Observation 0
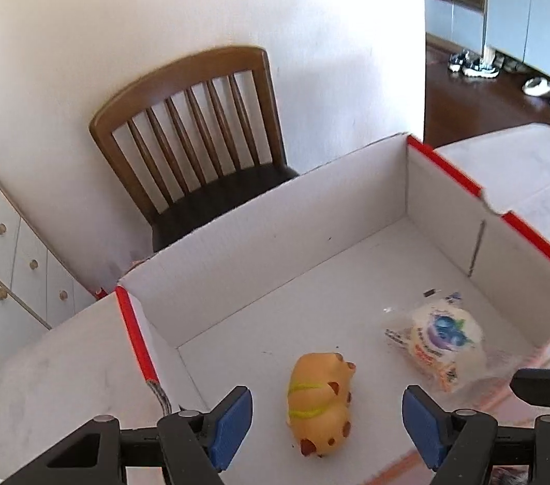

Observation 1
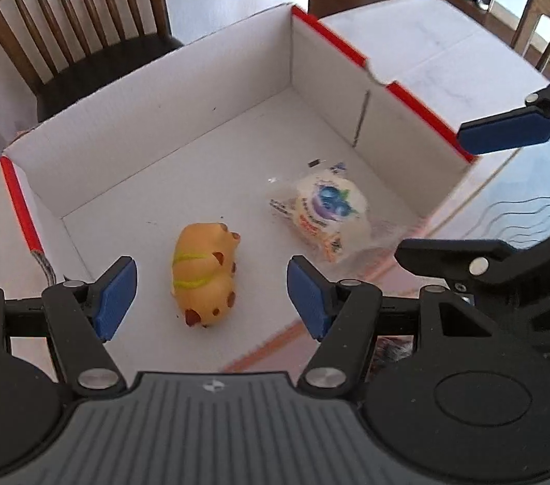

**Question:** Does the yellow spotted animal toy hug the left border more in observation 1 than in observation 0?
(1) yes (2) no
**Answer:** (1)

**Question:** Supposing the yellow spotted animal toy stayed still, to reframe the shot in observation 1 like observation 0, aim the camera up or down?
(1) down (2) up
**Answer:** (2)

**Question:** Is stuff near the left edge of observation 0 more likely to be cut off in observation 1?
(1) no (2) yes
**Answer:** (2)

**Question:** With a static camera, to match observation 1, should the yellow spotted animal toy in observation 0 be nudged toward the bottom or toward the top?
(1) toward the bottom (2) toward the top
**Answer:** (2)

